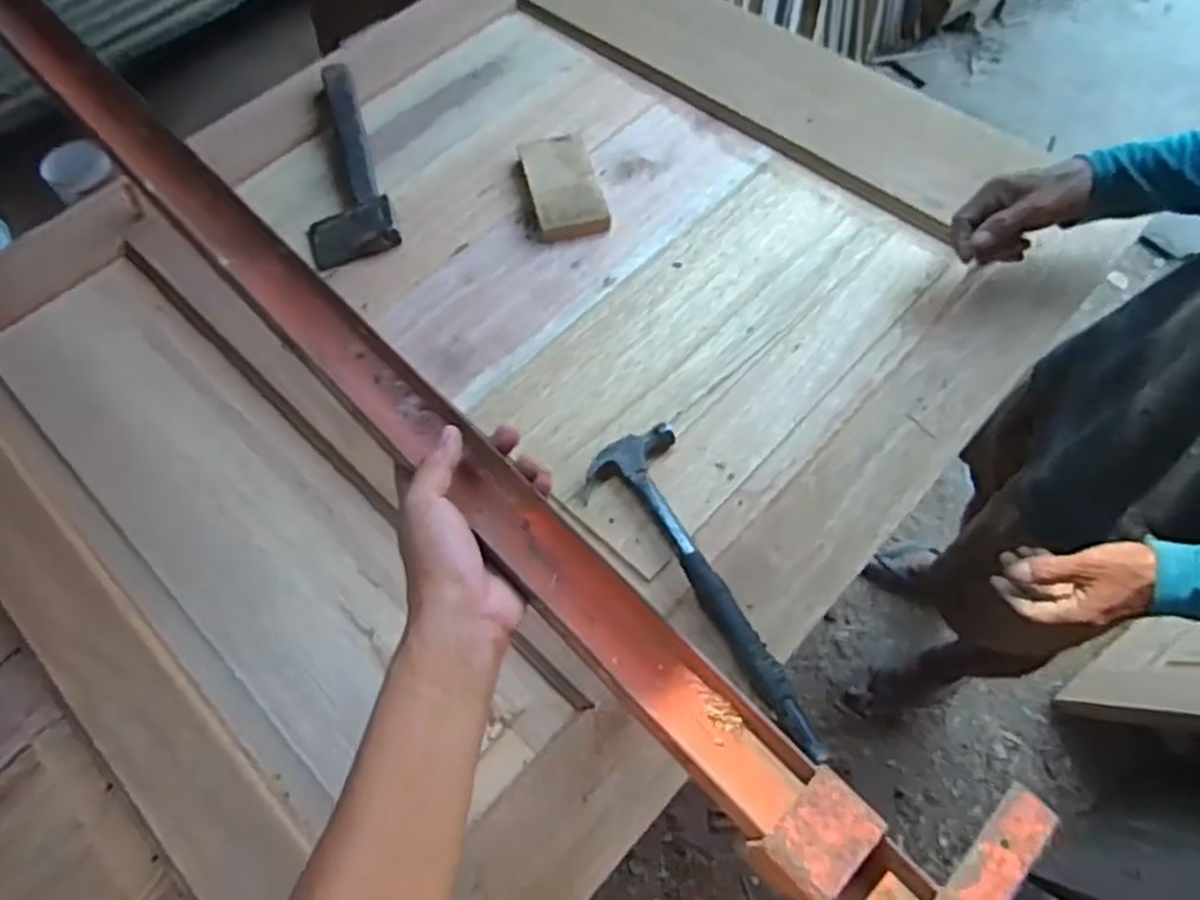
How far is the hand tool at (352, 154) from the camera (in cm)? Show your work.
Edges: (324, 66), (382, 253)
Real size across the view ~ 25.6 cm
Apparent size = sqrt((382 - 324)**2 + (253 - 66)**2) = 196 px
Focal length ~ 760 px
Depth = focal length * real size / apparent size = 760 * 25.6 / 196 = 99.3 cm
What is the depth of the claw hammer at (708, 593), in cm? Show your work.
Edges: (657, 424), (821, 767)
Real size across the view ~ 34.7 cm
Apparent size = sqrt((821 - 657)**2 + (767 - 424)**2) = 380 px
Depth = focal length * real size / apparent size = 760 * 34.7 / 380 = 69.4 cm
